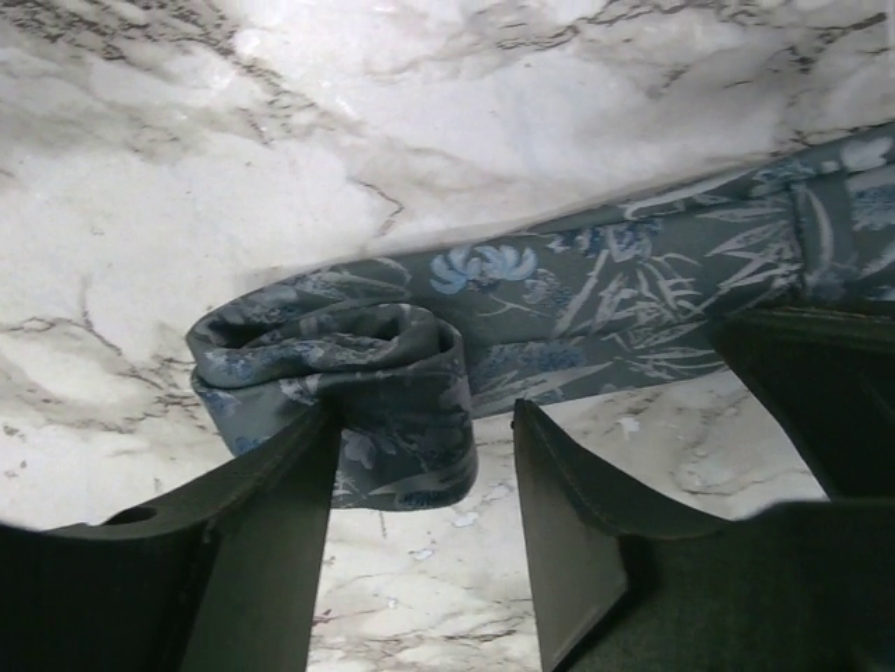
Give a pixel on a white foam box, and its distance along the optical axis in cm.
The camera can't see the white foam box from here.
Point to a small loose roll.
(350, 371)
